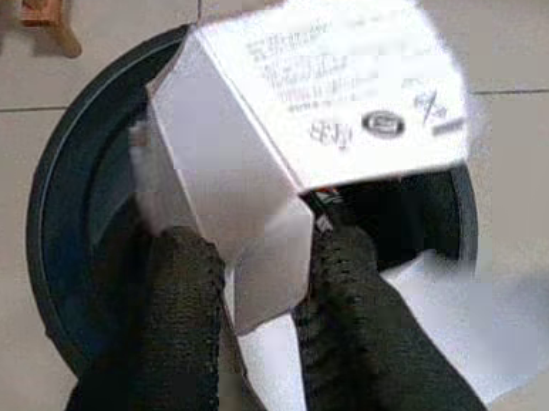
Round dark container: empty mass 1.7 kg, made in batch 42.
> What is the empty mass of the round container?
Its empty mass is 1.7 kg.
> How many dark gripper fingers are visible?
There are two dark gripper fingers.
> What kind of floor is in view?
It is a light-coloured tiled floor.
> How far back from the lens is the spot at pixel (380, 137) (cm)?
12.1
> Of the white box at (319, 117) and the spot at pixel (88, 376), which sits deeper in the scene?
white box at (319, 117)
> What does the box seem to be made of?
Thin cardboard
